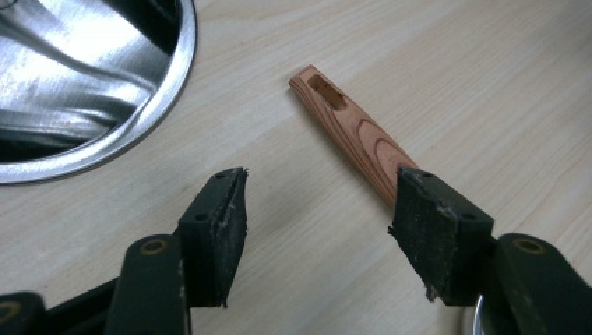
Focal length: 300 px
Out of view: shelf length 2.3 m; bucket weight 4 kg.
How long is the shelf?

2.3 m

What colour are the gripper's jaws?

Black

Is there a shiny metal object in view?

Yes, at the top left.

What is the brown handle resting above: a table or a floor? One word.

Table

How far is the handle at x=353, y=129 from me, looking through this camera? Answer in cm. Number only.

14.6

